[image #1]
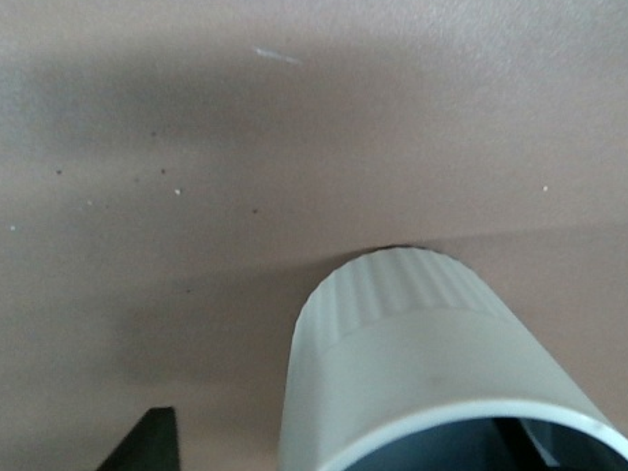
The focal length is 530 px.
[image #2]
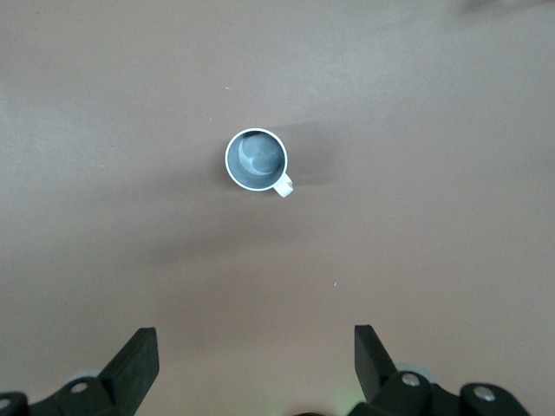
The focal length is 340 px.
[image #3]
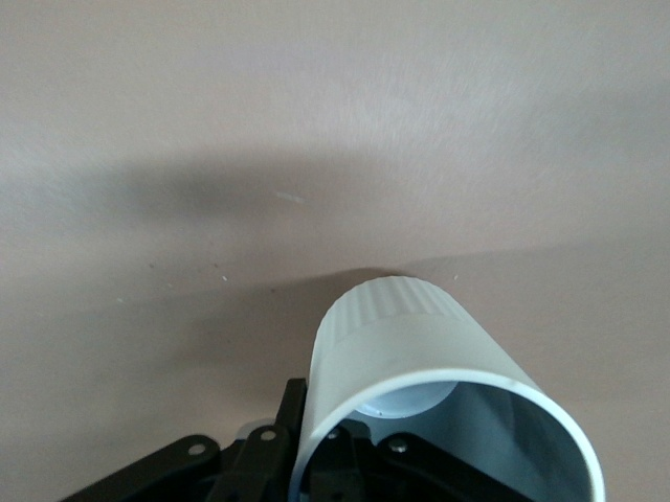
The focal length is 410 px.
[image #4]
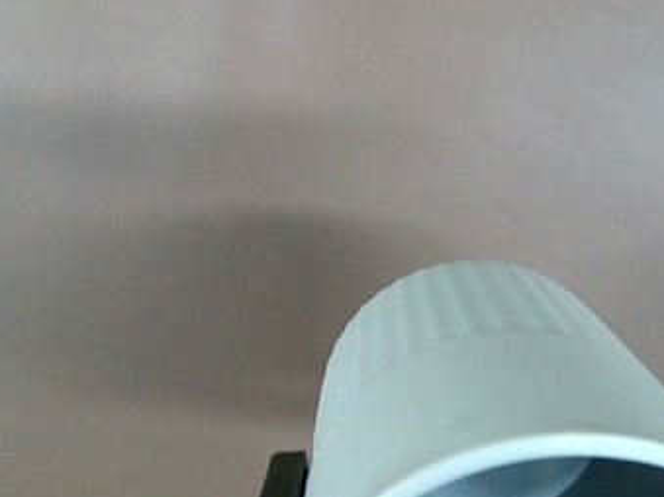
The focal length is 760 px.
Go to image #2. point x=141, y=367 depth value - 13.2 cm.
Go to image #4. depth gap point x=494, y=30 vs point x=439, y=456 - 21.7 cm.
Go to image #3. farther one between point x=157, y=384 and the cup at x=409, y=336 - Point x=157, y=384.
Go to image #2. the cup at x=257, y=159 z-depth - 54.2 cm.
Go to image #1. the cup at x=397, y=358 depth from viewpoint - 11.8 cm.
